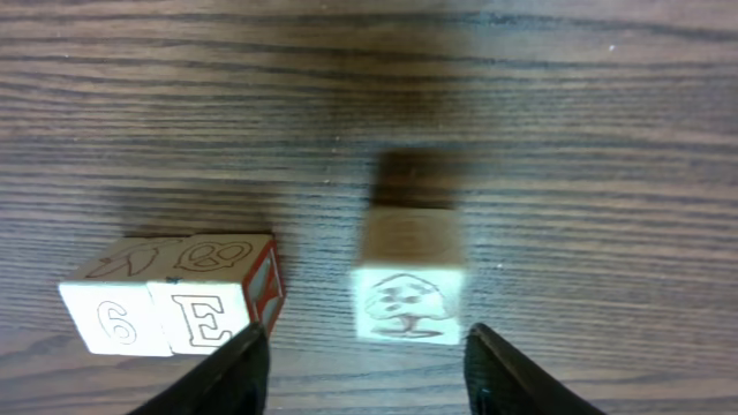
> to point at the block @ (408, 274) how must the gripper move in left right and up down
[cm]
1.2 right, then 1.3 up
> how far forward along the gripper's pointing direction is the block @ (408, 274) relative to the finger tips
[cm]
1.1
